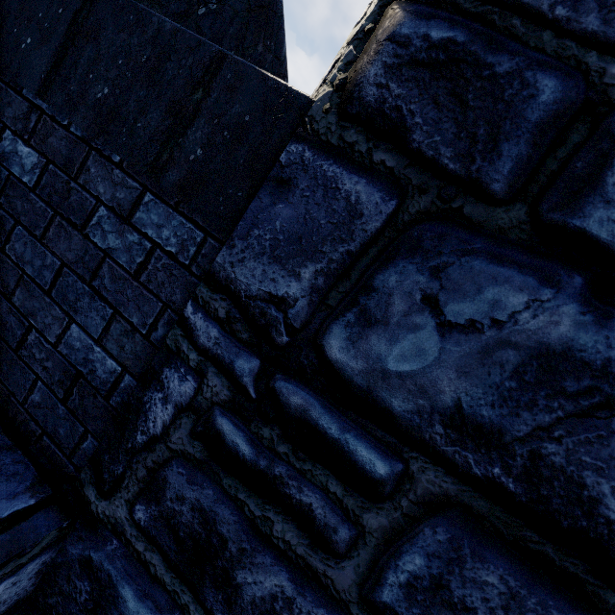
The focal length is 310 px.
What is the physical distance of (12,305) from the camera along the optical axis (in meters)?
1.32

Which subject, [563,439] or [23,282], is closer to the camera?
[563,439]

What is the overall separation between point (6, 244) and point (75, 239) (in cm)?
39

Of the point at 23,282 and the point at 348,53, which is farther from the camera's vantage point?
the point at 23,282

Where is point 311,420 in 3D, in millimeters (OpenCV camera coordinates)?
(13, 340, 927)

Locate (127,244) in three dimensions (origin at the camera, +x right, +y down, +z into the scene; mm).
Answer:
(-685, -239, 1169)

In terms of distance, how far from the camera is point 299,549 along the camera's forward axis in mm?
926

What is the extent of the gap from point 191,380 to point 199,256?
1.41ft

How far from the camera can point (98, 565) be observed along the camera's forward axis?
1.12 meters

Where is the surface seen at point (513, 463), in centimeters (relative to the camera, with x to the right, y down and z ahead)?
(53, 40, 79)

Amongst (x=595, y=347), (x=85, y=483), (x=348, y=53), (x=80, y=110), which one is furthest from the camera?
(x=80, y=110)

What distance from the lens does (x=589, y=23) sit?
2.53 ft

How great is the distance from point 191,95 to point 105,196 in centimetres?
51

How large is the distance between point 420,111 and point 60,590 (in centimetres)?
207

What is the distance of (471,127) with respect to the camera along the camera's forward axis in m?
0.83

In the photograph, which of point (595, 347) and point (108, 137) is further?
point (108, 137)

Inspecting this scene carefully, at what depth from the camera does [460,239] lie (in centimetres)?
83

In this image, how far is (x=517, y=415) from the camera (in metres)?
0.79

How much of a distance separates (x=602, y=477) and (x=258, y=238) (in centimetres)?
110

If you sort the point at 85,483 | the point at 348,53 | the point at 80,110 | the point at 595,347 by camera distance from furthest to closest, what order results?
the point at 80,110 → the point at 85,483 → the point at 348,53 → the point at 595,347

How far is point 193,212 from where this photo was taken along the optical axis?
3.60 ft

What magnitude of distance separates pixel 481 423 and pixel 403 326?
32 centimetres

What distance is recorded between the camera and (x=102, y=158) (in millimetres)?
1212
